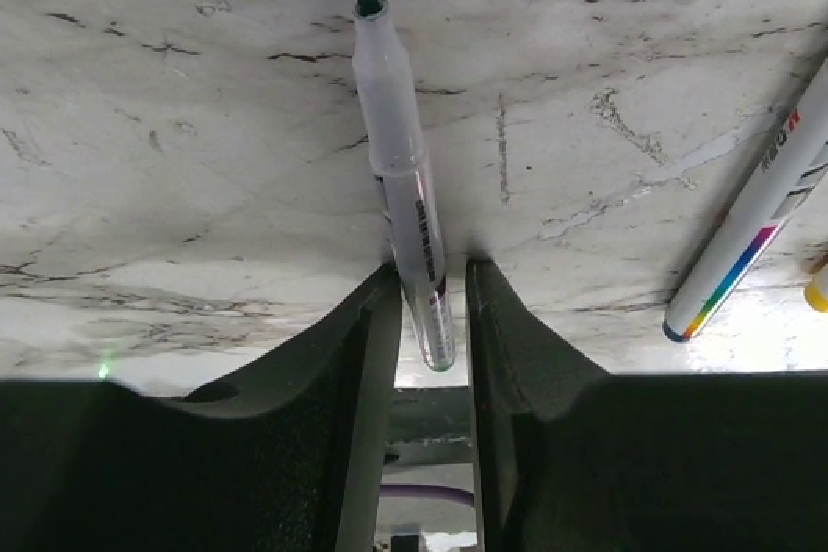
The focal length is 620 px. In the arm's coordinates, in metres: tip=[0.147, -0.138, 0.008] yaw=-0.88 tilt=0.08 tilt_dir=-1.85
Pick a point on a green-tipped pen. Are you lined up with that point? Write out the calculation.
Green-tipped pen: at (401, 157)
Spot straight below the gripper: (431, 272)
Offset right in the image ≈ -0.004 m
Offset up in the image ≈ 0.052 m
Image right, in the arm's axes = (cos(yaw), sin(yaw)) = (cos(-0.88), sin(-0.88)) = (0.637, -0.771)
Image up, in the arm's axes = (-sin(yaw), cos(yaw)) = (0.771, 0.637)
Move = offset right * image right + offset up * image up = -0.004 * (0.637, -0.771) + 0.052 * (0.771, 0.637) = (0.038, 0.036) m
Goal = tip + move = (0.147, -0.138) + (0.038, 0.036) = (0.185, -0.102) m
Length of the move = sqrt(0.038^2 + 0.036^2) = 0.052 m
Lined up (within 0.02 m)? 0.052 >= 0.02, so no
